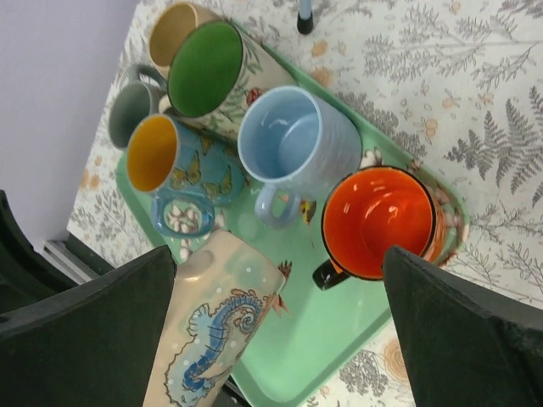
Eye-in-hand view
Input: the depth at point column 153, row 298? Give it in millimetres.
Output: I'd say 126 mm.
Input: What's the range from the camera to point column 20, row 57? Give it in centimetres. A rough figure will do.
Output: Estimated at 59 cm.
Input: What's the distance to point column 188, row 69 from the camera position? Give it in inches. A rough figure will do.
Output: Maybe 15 in.
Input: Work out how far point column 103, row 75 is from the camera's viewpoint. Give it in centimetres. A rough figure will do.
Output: It's roughly 70 cm from the lens.
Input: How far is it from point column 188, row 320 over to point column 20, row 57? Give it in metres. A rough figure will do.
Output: About 0.57 m, straight-line.
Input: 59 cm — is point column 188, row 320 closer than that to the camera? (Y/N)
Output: Y.
